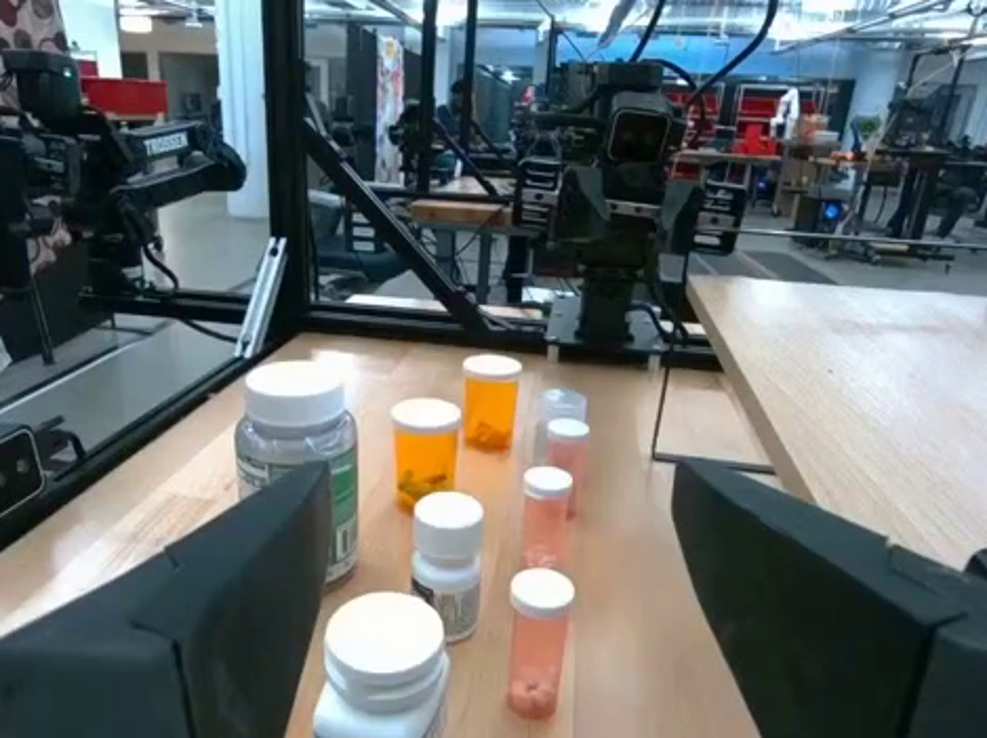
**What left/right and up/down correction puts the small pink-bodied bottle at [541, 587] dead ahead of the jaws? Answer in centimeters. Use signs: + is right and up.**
(+2.5, -12.0)

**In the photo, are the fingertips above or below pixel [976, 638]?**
above

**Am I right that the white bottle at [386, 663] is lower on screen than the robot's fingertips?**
yes

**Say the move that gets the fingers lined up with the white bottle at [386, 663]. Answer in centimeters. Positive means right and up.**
(-3.1, -9.6)

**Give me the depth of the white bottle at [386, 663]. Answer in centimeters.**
20.5

